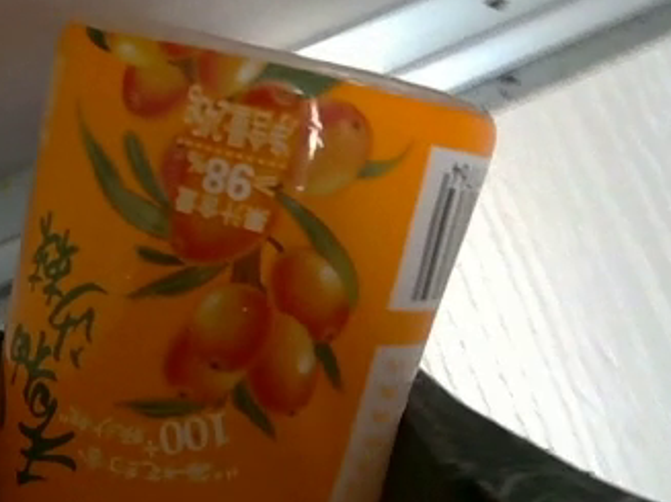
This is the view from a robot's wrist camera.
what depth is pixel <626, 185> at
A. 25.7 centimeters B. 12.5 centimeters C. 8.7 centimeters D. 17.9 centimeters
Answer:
D.
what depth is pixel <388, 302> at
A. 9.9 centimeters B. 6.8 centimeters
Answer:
A.
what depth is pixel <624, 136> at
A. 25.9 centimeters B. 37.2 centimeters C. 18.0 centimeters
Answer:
C.
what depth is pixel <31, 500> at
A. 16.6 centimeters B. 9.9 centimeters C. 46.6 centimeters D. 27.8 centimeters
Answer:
B.
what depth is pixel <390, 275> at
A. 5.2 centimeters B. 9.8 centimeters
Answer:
B.
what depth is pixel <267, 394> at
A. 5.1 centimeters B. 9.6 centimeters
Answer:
B.
